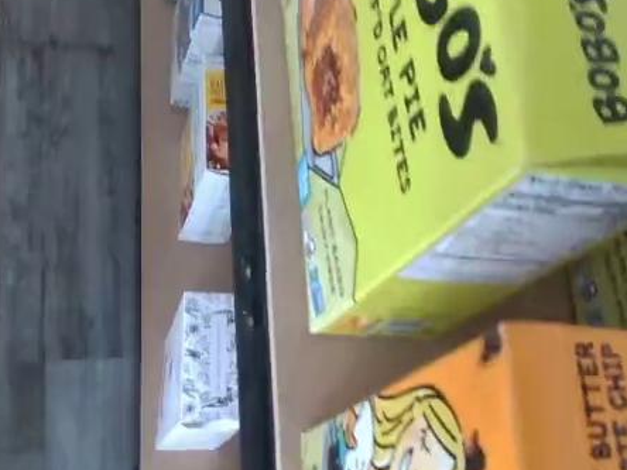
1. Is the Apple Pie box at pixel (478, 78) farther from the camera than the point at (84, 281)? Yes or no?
No.
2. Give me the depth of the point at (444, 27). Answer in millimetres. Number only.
213
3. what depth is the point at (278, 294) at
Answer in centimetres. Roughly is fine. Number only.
31
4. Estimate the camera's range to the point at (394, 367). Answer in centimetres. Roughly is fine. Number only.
31
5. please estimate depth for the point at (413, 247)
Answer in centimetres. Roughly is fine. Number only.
23
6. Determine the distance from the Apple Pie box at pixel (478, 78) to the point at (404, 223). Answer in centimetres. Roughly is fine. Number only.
5
